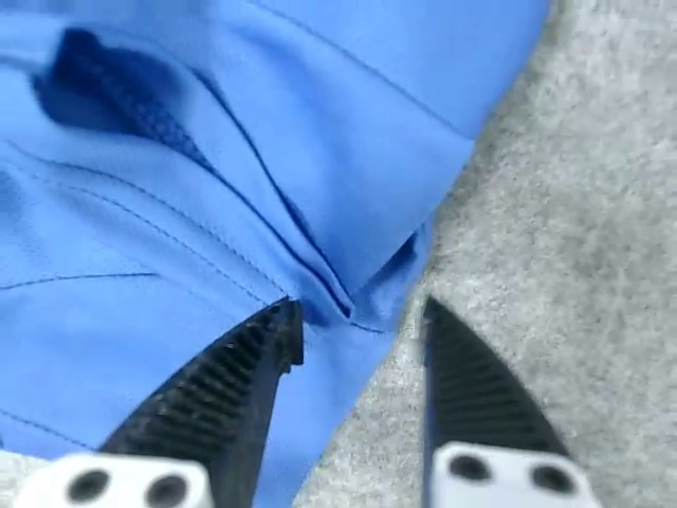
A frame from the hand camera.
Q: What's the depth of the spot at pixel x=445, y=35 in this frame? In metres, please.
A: approx. 0.107 m
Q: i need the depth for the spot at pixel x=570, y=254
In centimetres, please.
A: approx. 12.9 cm
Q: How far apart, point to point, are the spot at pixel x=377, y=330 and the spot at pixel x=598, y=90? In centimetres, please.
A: approx. 8.2 cm
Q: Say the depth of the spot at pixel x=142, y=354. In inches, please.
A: approx. 5.7 in
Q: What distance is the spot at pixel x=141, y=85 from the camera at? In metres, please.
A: approx. 0.116 m
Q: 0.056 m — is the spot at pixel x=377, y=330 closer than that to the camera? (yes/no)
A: no
